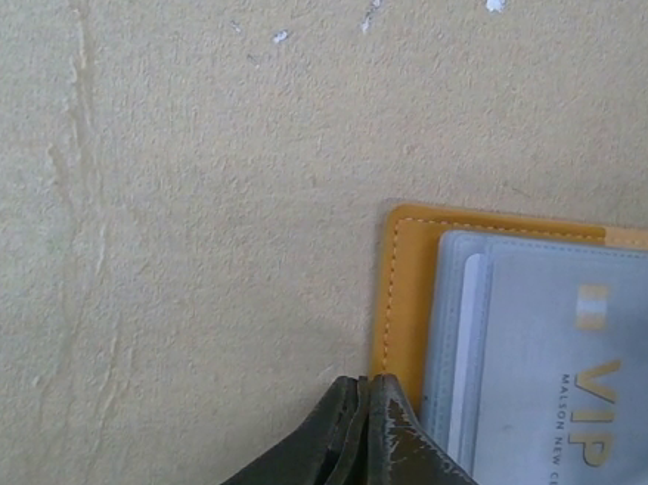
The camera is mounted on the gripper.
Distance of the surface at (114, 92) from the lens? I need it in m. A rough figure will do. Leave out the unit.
0.14
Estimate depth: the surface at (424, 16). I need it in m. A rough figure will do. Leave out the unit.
0.15
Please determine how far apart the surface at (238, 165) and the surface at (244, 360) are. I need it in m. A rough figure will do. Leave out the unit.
0.04
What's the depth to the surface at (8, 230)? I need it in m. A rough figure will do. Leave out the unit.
0.14
